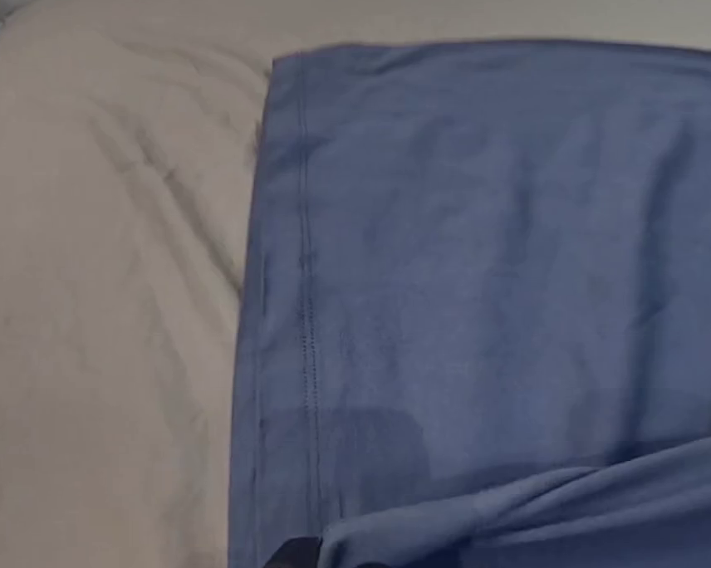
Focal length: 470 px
How far apart, point to point, are the point at (698,525) and the point at (231,372)? Give it in cm. Just the number.

16.7

What is the distance between the camera and the point at (441,198)? Give it in cm. Just the number.

20.2

Would you say the point at (541,234) is behind the point at (427,21), depth-wise, from the camera's view? Reply YES or NO.

NO.

How far is the point at (556,276) from me, looking through this camera? Give it in cm. Just the number.

17.2

Estimate the distance from the camera to the point at (489,160). Give it in cm. Just the number.

21.5

Let me know the depth of the point at (698,525). Give it in cm. Just the number.

10.7

In the actual world, the point at (541,234) is how far from the point at (556,276)? Give it in cm. Just the number.

2.2

